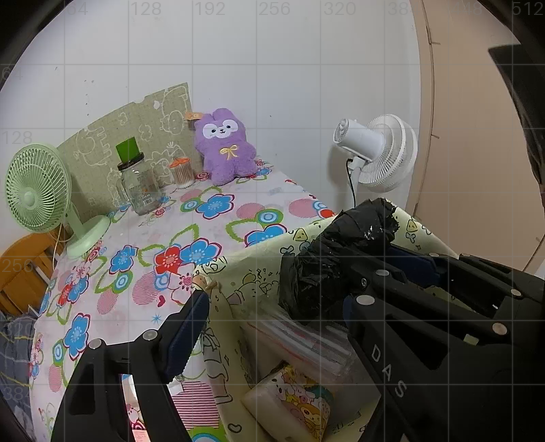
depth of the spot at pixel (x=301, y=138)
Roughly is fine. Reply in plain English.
Close to 67 cm.
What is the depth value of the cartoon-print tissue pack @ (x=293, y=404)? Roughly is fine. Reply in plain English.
9 cm, roughly.
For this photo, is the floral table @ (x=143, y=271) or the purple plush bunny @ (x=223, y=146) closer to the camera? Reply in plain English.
It looks like the floral table is nearer.
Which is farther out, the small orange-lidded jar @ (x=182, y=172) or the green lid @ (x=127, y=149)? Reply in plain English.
The small orange-lidded jar sits farther back.
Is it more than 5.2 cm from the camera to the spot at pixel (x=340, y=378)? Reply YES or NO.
YES.
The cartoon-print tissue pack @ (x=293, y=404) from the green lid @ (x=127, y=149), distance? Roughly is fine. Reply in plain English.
53 cm or so.
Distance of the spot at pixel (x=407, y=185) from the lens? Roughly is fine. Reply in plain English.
I'd say 104 cm.
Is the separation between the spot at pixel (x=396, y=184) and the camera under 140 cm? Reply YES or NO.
YES.
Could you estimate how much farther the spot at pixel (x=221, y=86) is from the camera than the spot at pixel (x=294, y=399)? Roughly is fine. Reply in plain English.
Approximately 37 cm.
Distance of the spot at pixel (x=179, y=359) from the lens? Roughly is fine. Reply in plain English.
About 7 cm.
